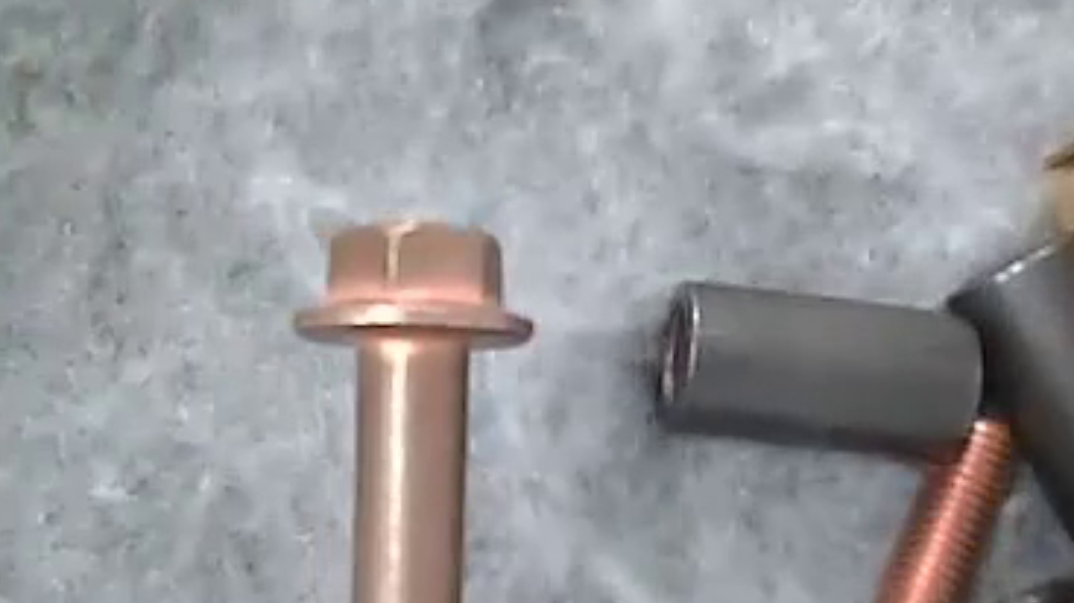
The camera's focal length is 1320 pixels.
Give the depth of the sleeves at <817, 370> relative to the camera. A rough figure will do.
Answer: Its depth is about 16 centimeters.
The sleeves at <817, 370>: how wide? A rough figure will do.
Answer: Probably around 2 centimeters.
